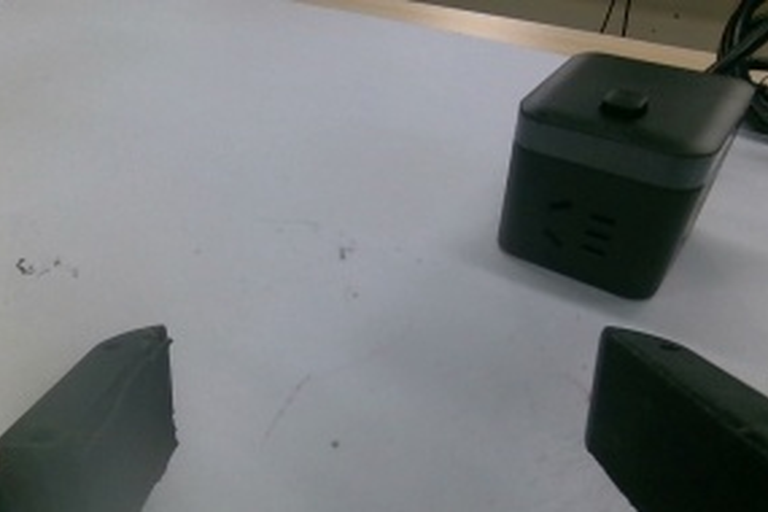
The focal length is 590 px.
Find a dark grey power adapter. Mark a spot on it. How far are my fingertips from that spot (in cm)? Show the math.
Where the fingertips would meet: pixel (374, 357), depth: about 11.2 cm
Dark grey power adapter: pixel (629, 122), depth: about 17.6 cm
Forward = object depth - fingertip depth = 17.6 - 11.2 = 6.4 cm
Right of the fingertips: about 8.2 cm
Down from the fingertips: about -6.7 cm
Distance = sqrt(forward^2 + right^2 + down^2) = sqrt(6.4^2 + 8.2^2 + (-6.7)^2) = 12.4 cm
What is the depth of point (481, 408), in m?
0.173
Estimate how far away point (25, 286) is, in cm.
22.8
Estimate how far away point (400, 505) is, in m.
0.153
